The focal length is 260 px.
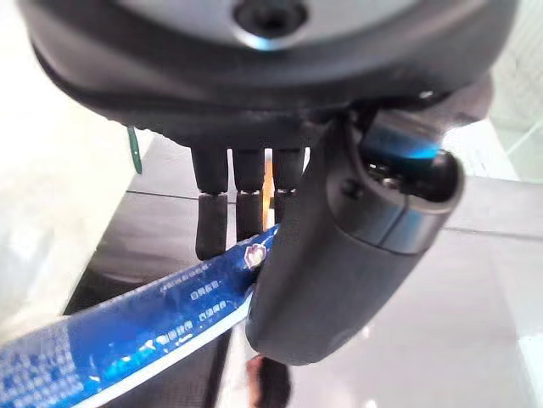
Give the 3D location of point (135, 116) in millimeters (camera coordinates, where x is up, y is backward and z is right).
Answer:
(23, -61, -33)

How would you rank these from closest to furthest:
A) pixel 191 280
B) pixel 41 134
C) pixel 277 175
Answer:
pixel 191 280, pixel 277 175, pixel 41 134

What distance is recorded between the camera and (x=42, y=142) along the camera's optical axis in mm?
270

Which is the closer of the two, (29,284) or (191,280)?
(191,280)

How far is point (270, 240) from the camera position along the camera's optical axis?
0.130 meters

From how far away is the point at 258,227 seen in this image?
15.0cm

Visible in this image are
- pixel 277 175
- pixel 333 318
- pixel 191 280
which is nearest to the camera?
pixel 333 318

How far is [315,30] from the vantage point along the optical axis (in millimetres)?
41

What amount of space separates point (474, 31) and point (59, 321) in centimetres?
13.8

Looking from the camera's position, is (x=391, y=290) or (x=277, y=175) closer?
(x=391, y=290)

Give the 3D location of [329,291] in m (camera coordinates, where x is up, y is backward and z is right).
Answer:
(-0.019, -0.062, 0.013)

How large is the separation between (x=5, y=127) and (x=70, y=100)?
0.086 metres

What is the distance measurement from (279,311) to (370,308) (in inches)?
1.00

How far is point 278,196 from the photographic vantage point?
0.146 m

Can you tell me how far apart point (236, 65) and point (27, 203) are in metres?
0.328

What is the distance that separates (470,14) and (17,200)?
1.160ft

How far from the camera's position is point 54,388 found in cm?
7.7

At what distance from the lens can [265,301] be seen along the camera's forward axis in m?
0.079

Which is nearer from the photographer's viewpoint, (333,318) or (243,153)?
(333,318)

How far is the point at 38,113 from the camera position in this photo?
0.260 metres

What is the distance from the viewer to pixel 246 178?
143 mm

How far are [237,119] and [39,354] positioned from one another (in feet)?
0.318

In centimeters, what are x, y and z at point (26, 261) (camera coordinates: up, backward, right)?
(-5.1, -26.9, -26.1)
